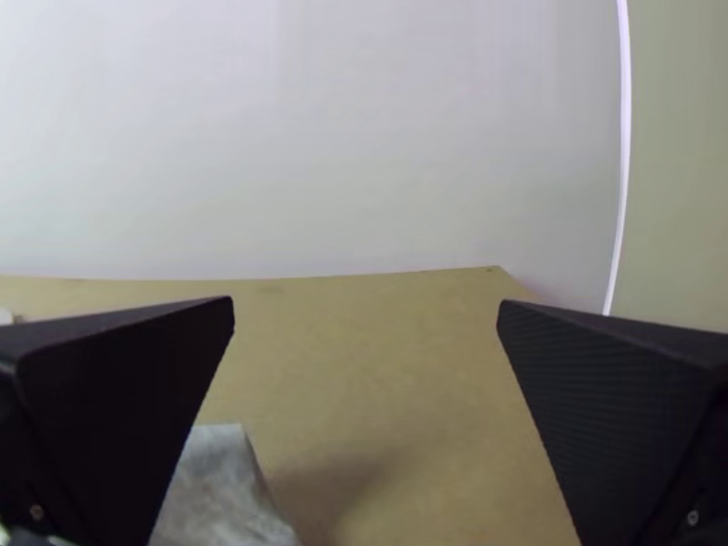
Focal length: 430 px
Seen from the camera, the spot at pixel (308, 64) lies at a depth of 0.508 meters.
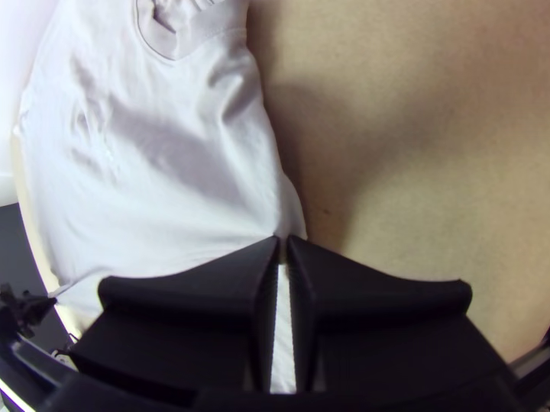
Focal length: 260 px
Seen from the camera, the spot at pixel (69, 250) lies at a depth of 0.291 meters.
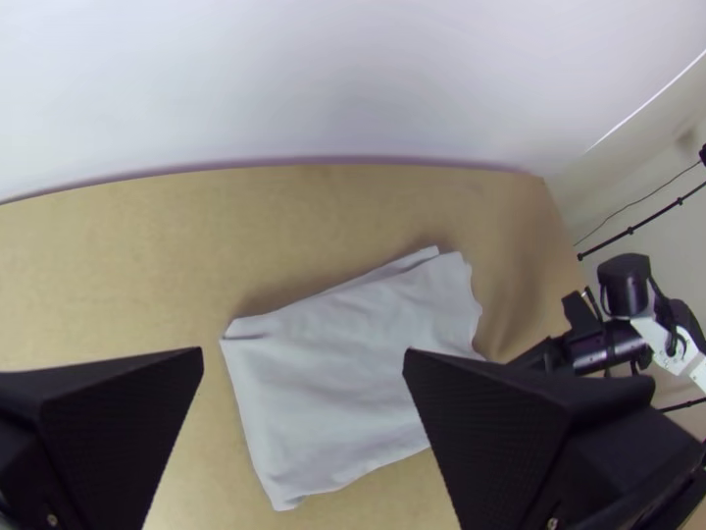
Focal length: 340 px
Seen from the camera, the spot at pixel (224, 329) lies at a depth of 0.323 meters.
